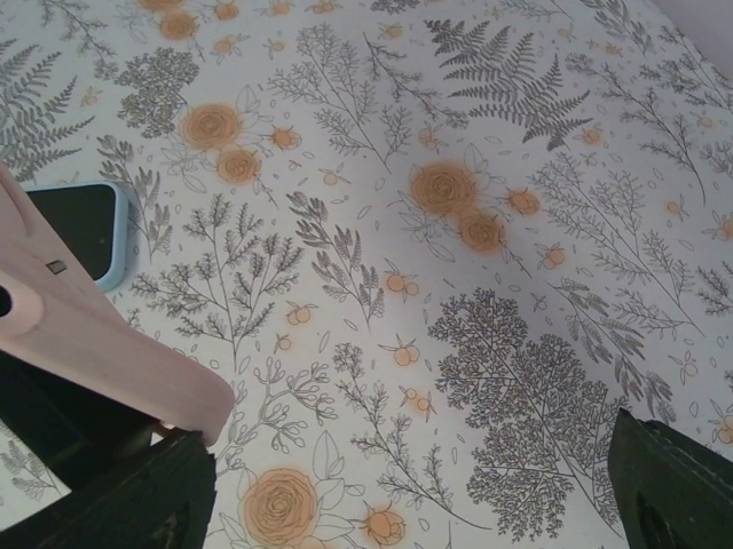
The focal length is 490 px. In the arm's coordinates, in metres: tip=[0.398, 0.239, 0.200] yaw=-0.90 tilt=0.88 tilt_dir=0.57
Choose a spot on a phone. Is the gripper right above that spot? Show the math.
Phone: at (79, 229)
Spot straight below the gripper: (388, 487)
Offset right in the image ≈ -0.195 m
Offset up in the image ≈ 0.145 m
Image right, in the arm's axes = (cos(yaw), sin(yaw)) = (cos(-0.90), sin(-0.90)) = (0.622, -0.783)
Image up, in the arm's axes = (-sin(yaw), cos(yaw)) = (0.783, 0.622)
Move = offset right · image right + offset up · image up = -0.195 · (0.622, -0.783) + 0.145 · (0.783, 0.622) = (-0.008, 0.243) m
Target = tip + move = (0.398, 0.239) + (-0.008, 0.243) = (0.390, 0.482) m
Length of the move = √((-0.008)² + 0.243²) = 0.243 m
Lined up (within 0.02 m)? 0.243 ≥ 0.02, so no
